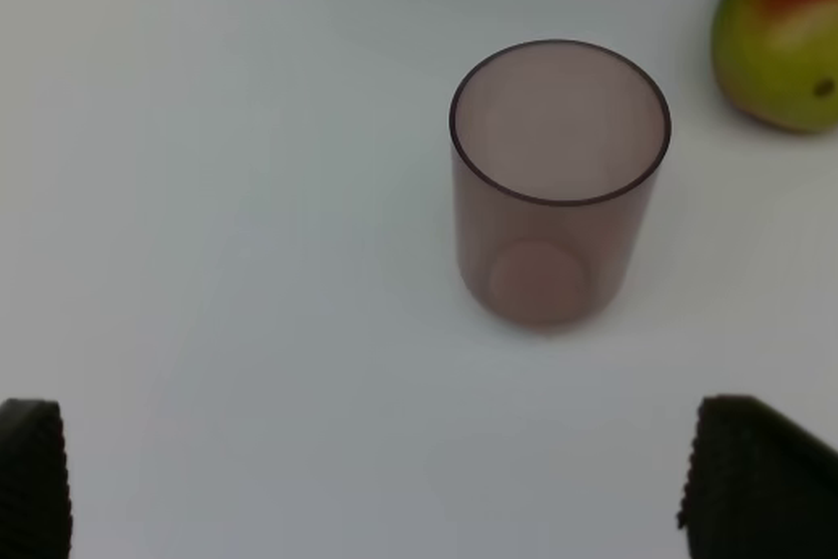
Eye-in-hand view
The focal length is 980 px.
**For horizontal alignment with the stationary gripper, must the mango be moved to the left?
A. Yes
B. No**
A.

**Horizontal direction for moving the mango to the cup? (left/right)
A. left
B. right**
A.

**From the mango, is the cup down or up in the frame?
A. up
B. down**
B.

